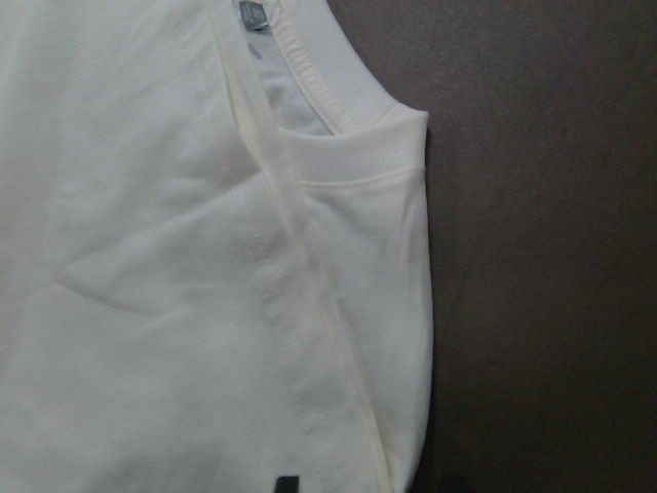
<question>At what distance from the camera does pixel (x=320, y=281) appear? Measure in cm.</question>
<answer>The camera is 18.5 cm from pixel (x=320, y=281).</answer>
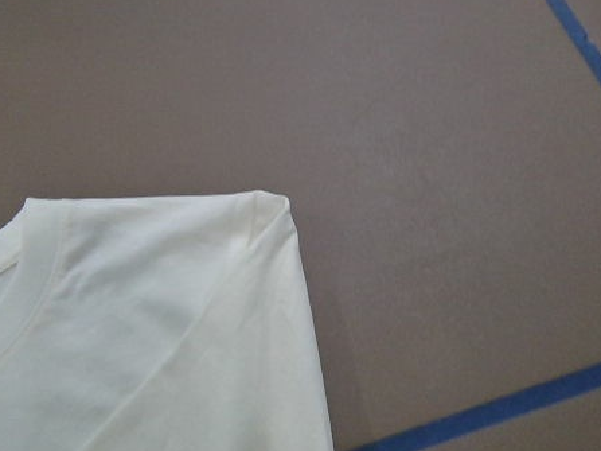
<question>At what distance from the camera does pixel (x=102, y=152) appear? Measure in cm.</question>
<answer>The camera is 35.7 cm from pixel (x=102, y=152).</answer>
